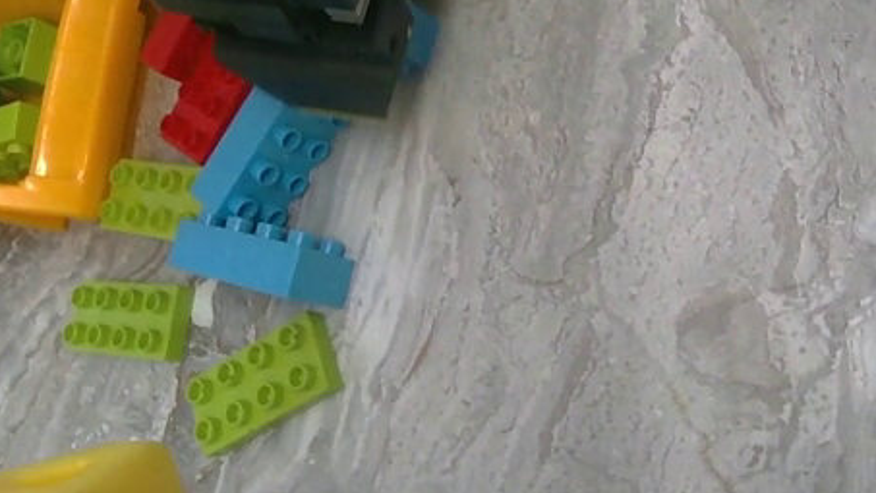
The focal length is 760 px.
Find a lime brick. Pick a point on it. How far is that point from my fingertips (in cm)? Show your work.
Where the fingertips would meet: at (555, 487), depth ≈ 9.3 cm
Lime brick: at (151, 200), depth ≈ 32.0 cm
Forward = object depth - fingertip depth = 32.0 - 9.3 = 22.7 cm
Right of the fingertips ≈ -16.8 cm
Down from the fingertips ≈ -3.6 cm
Straight-line distance = sqrt(forward^2 + right^2 + down^2) = sqrt(22.7^2 + (-16.8)^2 + (-3.6)^2) = 28.5 cm
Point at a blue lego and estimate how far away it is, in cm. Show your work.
Position in the image: (258, 258)
Opposite edges: (177, 236), (351, 279)
Span in pixels = sqrt((351 - 177)^2 + (279 - 236)^2) = 179 px
Physical span ≈ 6.9 cm
Distance = focal length * physical span / span in pixels = 760 * 6.9 / 179 = 29.3 cm
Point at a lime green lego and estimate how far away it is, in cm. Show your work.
Position in the image: (285, 374)
Opposite edges: (243, 348), (282, 420)
Span in pixels = sqrt((282 - 243)^2 + (420 - 348)^2) = 82 px
Physical span ≈ 3.1 cm
Distance = focal length * physical span / span in pixels = 760 * 3.1 / 82 = 28.7 cm
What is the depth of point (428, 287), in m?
0.275
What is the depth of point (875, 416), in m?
0.207
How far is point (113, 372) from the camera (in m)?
0.332
